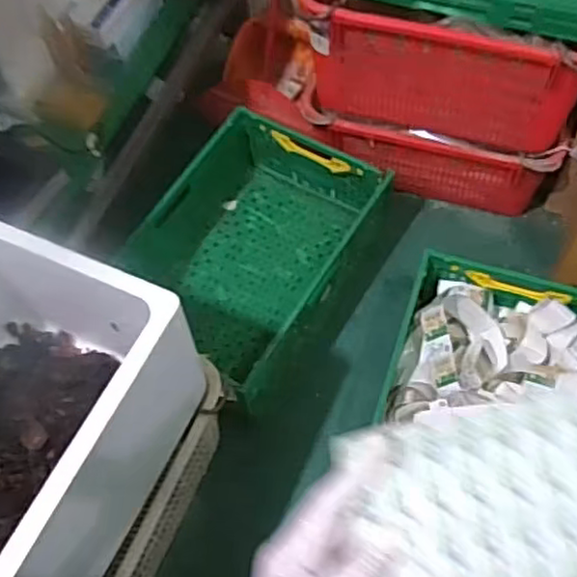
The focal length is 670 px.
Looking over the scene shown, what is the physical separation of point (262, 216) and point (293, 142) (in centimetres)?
21.2

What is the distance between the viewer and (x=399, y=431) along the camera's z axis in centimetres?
37.8

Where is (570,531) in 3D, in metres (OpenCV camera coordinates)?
(0.147, 0.127, 0.338)

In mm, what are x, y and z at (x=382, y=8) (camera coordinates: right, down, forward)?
(178, -517, 1270)

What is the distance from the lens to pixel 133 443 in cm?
91.4

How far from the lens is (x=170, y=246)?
1.534 meters

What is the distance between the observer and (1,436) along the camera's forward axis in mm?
1071

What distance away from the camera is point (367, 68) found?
139.4 centimetres

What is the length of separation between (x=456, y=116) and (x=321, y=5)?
366 millimetres

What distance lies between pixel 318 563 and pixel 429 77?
1177 mm

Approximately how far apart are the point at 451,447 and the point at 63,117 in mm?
1447

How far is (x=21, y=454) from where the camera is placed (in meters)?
1.038

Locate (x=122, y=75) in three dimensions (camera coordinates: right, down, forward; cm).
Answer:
(-38.9, -49.7, 162.6)

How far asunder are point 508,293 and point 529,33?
49.8cm

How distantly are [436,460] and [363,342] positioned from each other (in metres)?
1.113

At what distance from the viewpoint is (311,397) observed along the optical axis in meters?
1.418

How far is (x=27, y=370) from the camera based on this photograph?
3.816ft

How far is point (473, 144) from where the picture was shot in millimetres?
1479
